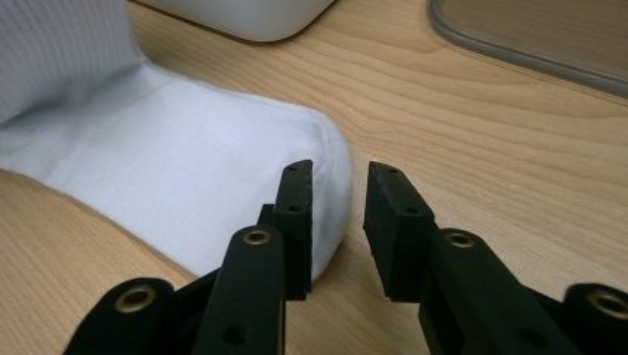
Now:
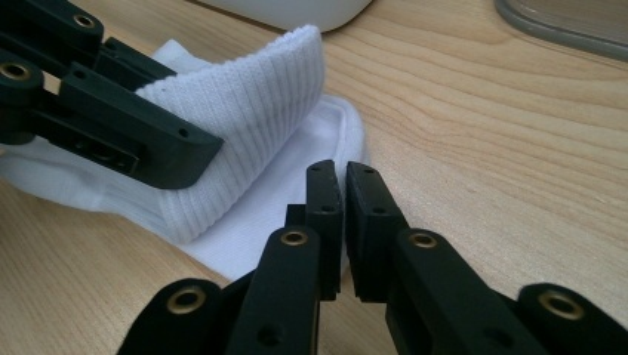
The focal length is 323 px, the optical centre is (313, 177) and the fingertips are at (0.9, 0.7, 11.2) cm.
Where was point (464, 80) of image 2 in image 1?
[397, 84]
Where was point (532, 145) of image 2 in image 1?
[450, 140]
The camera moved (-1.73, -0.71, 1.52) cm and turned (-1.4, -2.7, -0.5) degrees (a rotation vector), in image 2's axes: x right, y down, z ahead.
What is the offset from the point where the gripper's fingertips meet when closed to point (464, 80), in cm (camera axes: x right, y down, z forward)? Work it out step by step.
Match in image 1: (397, 84)
Lens distortion: small
Corrected for the turn = (397, 84) rotated by (1.4, 2.7, 0.5) degrees = (415, 75)
Shift in x = 415 - 464 = -49 px
Pixels from centre = 415 - 313 = 102 px
Depth = (focal length × move right - pixels from centre × move ahead) / shift = (323 × (-1.73) - 102 × 1.52) / (-49) = (-558.79 - 155.04) / (-49) = -713.83 / (-49) = 14.6 cm
Right of the camera = (x - centre x) × depth / focal length = (464 - 313) × 14.6 / 323 = 6.8 cm
Down from the camera = (y - centre y) × depth / focal length = (80 - 177) × 14.6 / 323 = -4.4 cm
Offset = (right, down, depth) - fingertips = (6.8, -4.4, 14.6) - (0.9, 0.7, 11.2) = (5.9, -5.1, 3.4) cm
Between the fingers? no
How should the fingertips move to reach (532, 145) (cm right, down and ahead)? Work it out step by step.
Match in image 1: (450, 140)
Lens distortion: small
Corrected for the turn = (450, 140) rotated by (1.4, 2.7, 0.5) degrees = (469, 132)
Shift in x = 469 - 532 = -63 px
Pixels from centre = 469 - 313 = 156 px
Depth = (focal length × move right - pixels from centre × move ahead) / shift = (323 × (-1.73) - 156 × 1.52) / (-63) = (-558.79 - 237.12) / (-63) = -795.91 / (-63) = 12.6 cm
Right of the camera = (x - centre x) × depth / focal length = (532 - 313) × 12.6 / 323 = 8.5 cm
Down from the camera = (y - centre y) × depth / focal length = (145 - 177) × 12.6 / 323 = -1.2 cm
Offset = (right, down, depth) - fingertips = (8.5, -1.2, 12.6) - (0.9, 0.7, 11.2) = (7.6, -1.9, 1.4) cm
Between the fingers? no
